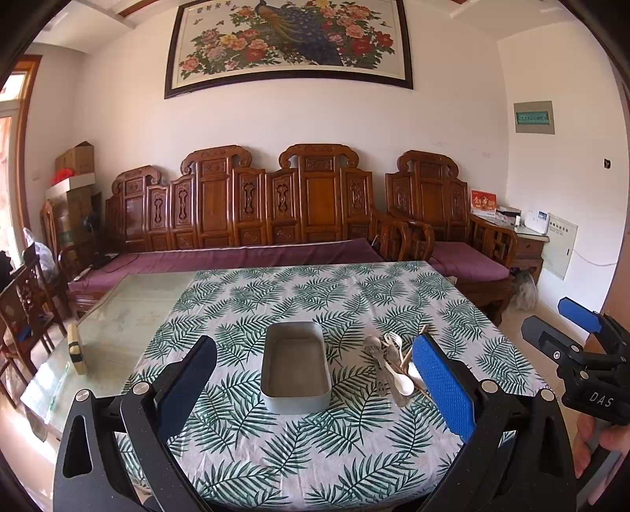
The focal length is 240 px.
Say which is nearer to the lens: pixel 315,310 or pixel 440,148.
Closer: pixel 315,310
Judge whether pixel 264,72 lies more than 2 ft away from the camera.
Yes
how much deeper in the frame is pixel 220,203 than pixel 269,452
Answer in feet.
Pixel 220,203 sits 3.9 ft further back.
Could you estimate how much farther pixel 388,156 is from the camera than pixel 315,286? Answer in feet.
Roughly 2.3 ft farther from the camera.
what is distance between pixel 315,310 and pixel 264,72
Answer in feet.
Estimated: 5.1 ft.
